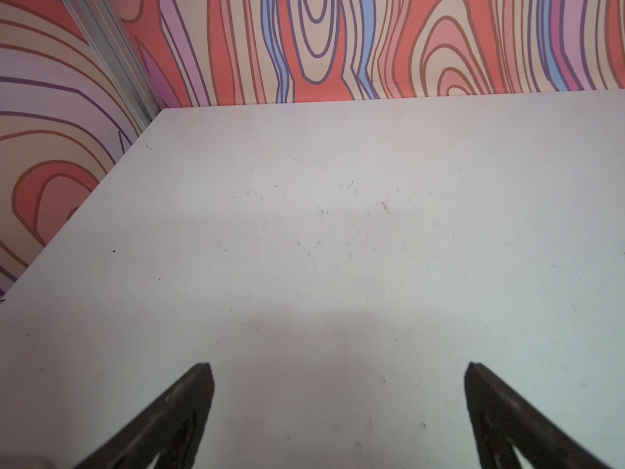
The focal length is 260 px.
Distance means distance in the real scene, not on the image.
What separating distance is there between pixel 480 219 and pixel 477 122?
164 millimetres

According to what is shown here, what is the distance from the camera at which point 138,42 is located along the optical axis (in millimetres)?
394

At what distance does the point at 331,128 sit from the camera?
337 mm

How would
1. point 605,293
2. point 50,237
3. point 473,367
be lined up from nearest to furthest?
point 473,367 → point 605,293 → point 50,237

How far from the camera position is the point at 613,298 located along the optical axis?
16.2 centimetres

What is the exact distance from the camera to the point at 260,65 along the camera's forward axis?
39.5 cm

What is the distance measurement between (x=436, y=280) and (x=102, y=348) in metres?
0.237

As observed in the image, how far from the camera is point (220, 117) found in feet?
1.259

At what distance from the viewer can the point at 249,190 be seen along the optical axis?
0.278m

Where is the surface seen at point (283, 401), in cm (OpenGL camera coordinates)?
(-1.6, -9.1, -15.5)

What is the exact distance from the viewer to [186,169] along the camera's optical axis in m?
0.312

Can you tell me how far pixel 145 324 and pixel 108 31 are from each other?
1.274 feet

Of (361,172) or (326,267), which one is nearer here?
(326,267)

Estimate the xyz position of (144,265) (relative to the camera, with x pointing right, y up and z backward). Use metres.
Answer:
(-0.138, -0.024, -0.232)

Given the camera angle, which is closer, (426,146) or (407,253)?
(407,253)

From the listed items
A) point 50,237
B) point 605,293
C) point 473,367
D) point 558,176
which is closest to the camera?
point 473,367

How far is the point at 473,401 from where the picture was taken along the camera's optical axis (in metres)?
0.086

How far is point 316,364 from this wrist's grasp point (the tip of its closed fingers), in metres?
0.074

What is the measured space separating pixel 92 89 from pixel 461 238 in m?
0.470

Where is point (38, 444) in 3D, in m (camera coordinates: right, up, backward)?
(-0.150, -0.109, -0.161)

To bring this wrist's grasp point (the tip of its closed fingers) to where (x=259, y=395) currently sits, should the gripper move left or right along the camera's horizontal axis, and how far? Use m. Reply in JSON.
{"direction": "left", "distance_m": 0.039}

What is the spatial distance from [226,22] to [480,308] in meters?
0.442

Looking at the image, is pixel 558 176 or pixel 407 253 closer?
pixel 407 253

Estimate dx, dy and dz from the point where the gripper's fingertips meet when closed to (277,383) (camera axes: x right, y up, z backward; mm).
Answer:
(-29, -35, -66)

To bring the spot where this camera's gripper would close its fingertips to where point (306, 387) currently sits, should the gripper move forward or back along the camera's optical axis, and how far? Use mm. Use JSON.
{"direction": "forward", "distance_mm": 62}

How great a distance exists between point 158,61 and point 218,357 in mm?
424

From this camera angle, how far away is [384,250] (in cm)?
21.1
